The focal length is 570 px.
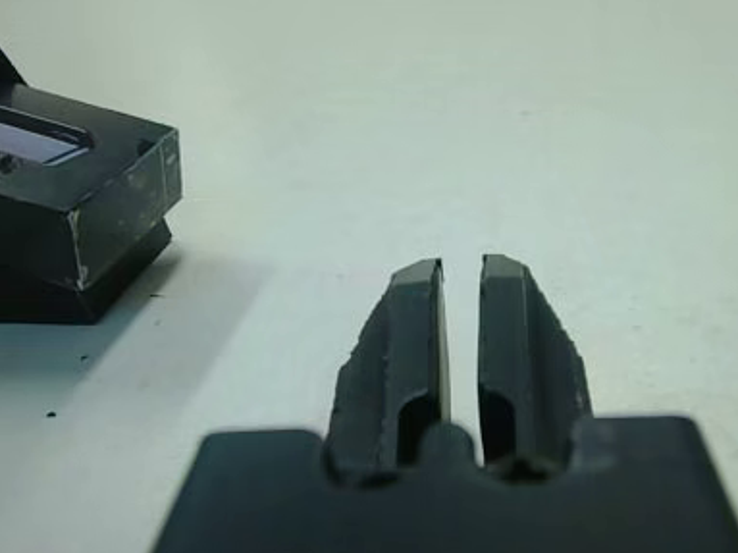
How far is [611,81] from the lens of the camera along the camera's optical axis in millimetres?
299

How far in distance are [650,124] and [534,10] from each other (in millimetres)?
226

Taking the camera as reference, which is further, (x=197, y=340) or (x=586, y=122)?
(x=586, y=122)

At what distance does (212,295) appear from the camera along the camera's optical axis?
19.2cm

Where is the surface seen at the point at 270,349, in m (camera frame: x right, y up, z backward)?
(-0.027, -0.021, -0.166)

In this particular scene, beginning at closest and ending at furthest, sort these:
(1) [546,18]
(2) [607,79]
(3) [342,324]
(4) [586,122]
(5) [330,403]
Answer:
1. (5) [330,403]
2. (3) [342,324]
3. (4) [586,122]
4. (2) [607,79]
5. (1) [546,18]

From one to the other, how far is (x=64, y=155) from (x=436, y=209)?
0.116m

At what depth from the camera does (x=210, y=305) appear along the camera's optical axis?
7.37 inches

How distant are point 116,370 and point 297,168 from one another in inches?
4.82

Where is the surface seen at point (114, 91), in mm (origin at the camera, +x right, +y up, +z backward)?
(-151, 111, -379)

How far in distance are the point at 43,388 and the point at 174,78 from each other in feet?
0.896

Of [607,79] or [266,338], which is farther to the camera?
[607,79]

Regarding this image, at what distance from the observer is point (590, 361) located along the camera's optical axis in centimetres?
14.3

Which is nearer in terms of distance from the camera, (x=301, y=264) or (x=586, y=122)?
(x=301, y=264)

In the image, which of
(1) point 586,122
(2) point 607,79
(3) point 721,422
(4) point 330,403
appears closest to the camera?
(3) point 721,422

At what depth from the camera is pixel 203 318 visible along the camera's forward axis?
0.183m

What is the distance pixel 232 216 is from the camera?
233 mm

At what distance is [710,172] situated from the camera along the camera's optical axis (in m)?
0.211

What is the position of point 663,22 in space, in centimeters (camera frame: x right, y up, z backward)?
(20.5, 17.9, -37.8)

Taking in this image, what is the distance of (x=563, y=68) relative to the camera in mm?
326

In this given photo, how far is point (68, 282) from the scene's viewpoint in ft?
0.548

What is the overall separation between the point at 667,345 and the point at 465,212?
3.64 inches

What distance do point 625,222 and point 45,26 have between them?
553 mm
